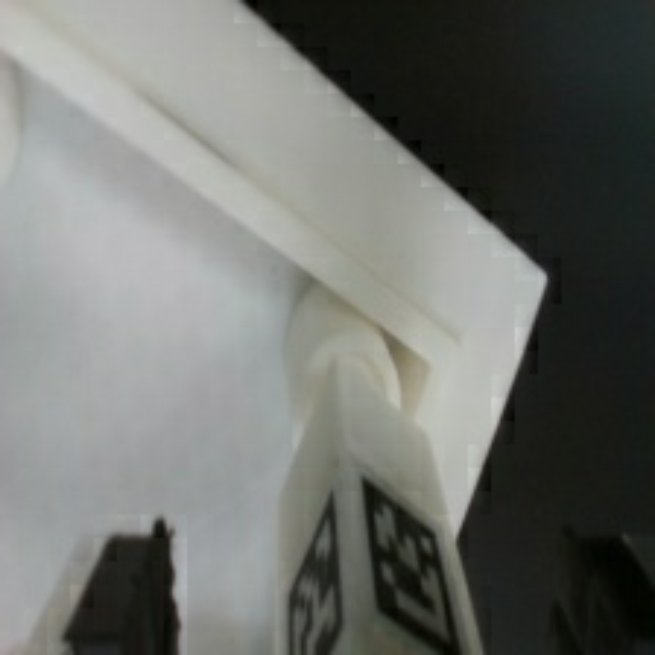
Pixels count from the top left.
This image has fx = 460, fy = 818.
the spot at (171, 472) observed depth = 160mm
the spot at (270, 223) distance from lens = 122mm
measured depth of the spot at (80, 235) = 138mm
the spot at (635, 33) distance to camera = 159mm
the spot at (580, 317) range from camera = 179mm
sensor-to-spot at (589, 472) distance = 197mm
lens-to-spot at (106, 437) distance = 153mm
true distance the spot at (270, 223) to the spot at (580, 317) = 127mm
